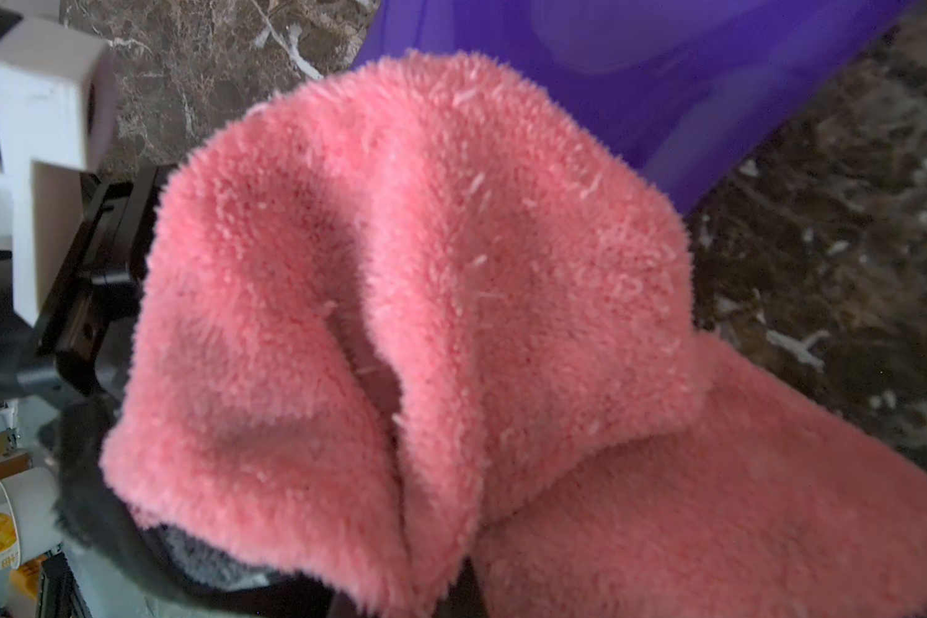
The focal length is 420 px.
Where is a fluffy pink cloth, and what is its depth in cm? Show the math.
Location: (429, 379)
Edges: (377, 612), (688, 256)
Size in the image = √((688 − 377)² + (612 − 256)²) = 473 px
Actual size ≈ 7.6 cm
Distance from the camera = focal length × actual size / size in the image = 420 × 7.6 / 473 = 6.7 cm
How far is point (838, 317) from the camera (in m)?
0.123
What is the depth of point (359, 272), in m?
0.072
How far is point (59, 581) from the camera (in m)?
0.572
